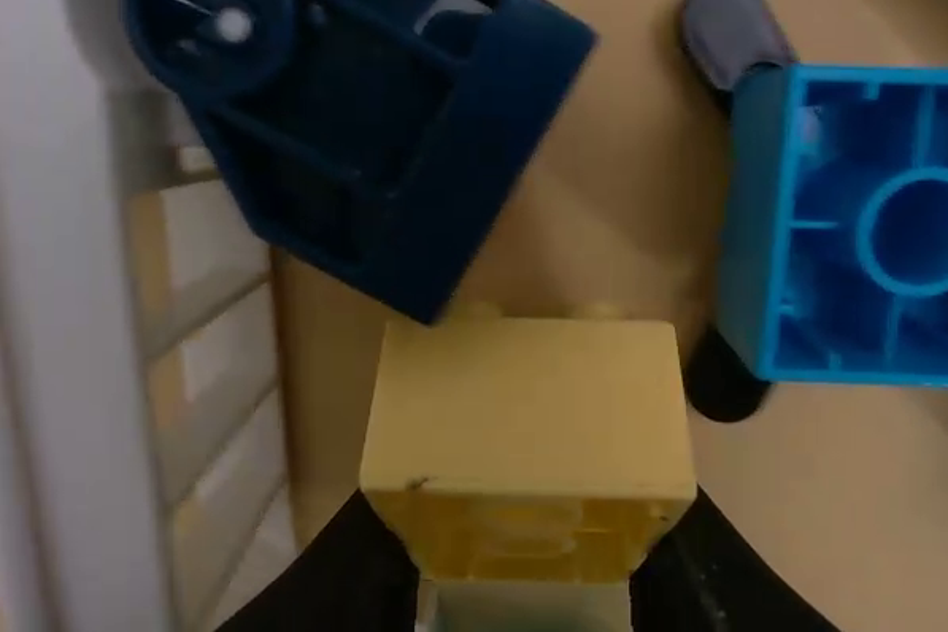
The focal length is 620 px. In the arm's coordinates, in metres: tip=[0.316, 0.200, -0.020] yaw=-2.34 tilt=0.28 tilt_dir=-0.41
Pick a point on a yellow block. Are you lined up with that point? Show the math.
Yellow block: at (526, 410)
Where the gripper would land: (524, 481)
Error right in the image ≈ 0.002 m
Error up in the image ≈ 0.022 m
Image right, in the arm's axes = (cos(yaw), sin(yaw)) = (cos(-2.34), sin(-2.34)) = (-0.696, -0.718)
Image up, in the arm's axes = (-sin(yaw), cos(yaw)) = (0.718, -0.696)
Move = error right * image right + error up * image up = 0.002 * (-0.696, -0.718) + 0.022 * (0.718, -0.696) = (0.014, -0.017) m
Target = tip + move = (0.316, 0.200) + (0.014, -0.017) = (0.330, 0.183) m
Distance to move = sqrt(0.014^2 + (-0.017)^2) = 0.022 m
Lined up (within 0.02 m)? 0.022 >= 0.02, so no
